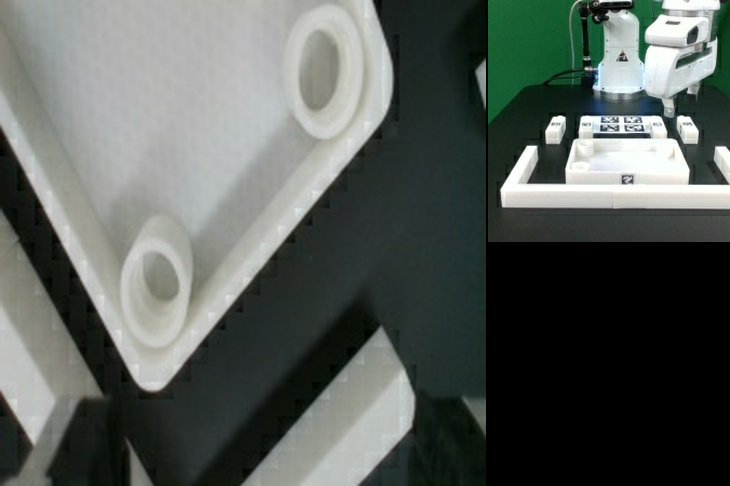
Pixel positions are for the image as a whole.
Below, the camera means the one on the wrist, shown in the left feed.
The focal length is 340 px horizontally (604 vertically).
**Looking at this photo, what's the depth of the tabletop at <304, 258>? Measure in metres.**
0.200 metres

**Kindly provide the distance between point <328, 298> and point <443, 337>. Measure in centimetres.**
7.5 centimetres

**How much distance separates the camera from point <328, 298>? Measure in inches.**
8.1 inches

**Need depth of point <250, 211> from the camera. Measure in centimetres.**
19.2 centimetres

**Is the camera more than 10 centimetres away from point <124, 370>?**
Yes

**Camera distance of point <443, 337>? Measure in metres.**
0.213 metres

